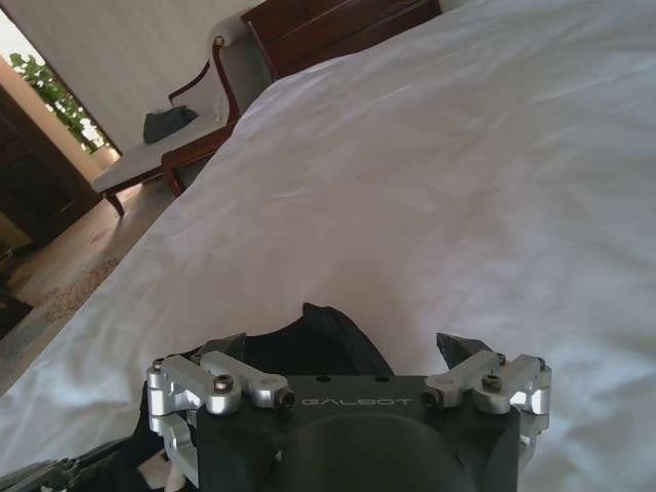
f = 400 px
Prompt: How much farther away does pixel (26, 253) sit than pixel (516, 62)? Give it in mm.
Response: ~3590 mm

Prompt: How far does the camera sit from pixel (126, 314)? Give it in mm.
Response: ~534 mm

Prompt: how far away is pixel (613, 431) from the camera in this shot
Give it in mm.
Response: ~204 mm

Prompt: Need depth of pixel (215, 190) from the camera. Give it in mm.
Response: ~782 mm

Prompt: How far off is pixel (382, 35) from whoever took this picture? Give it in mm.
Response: ~2452 mm

